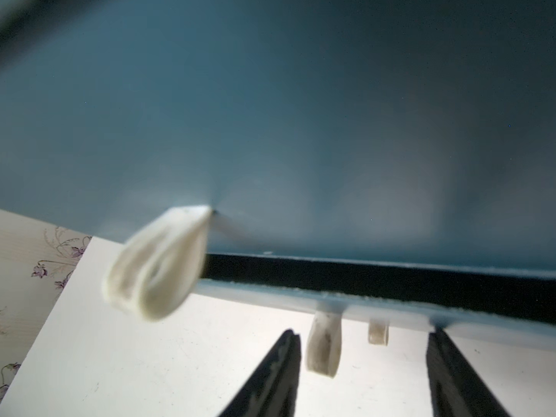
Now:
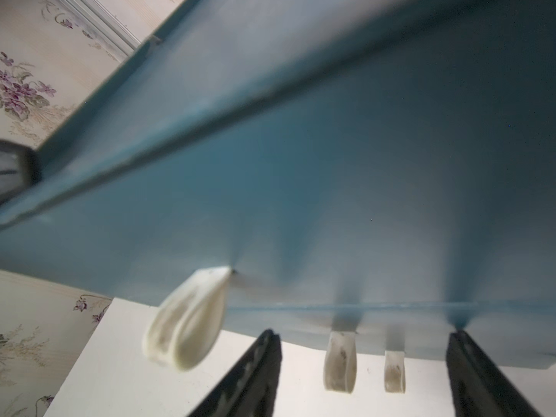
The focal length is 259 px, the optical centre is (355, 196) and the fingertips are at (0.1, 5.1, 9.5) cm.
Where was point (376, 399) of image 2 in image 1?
[359, 353]
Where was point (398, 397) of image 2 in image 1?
[382, 349]
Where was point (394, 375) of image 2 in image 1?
[377, 328]
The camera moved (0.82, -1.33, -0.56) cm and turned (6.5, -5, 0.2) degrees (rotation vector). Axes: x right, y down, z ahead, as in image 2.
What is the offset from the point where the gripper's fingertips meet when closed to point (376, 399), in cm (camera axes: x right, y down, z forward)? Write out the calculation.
In image 1: (359, 353)
Lens distortion: small, but non-square pixels can throw off triangulation
Depth by eye ≈ 19.9 cm
Right of the camera ≈ 1.5 cm
Down from the camera ≈ 14.5 cm
From the fingertips = (right, down, depth) - fingertips = (1.5, 14.5, 19.9) - (0.1, 5.1, 9.5) = (1.4, 9.4, 10.4) cm
If I closed now, would that point be between the fingertips? no
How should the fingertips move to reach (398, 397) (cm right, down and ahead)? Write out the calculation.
In image 1: (382, 349)
Lens distortion: small, but non-square pixels can throw off triangulation
Depth by eye ≈ 19.4 cm
Right of the camera ≈ 3.2 cm
Down from the camera ≈ 14.0 cm
From the fingertips = (right, down, depth) - fingertips = (3.2, 14.0, 19.4) - (0.1, 5.1, 9.5) = (3.1, 8.9, 9.9) cm
If I closed now, would that point be between the fingertips? no
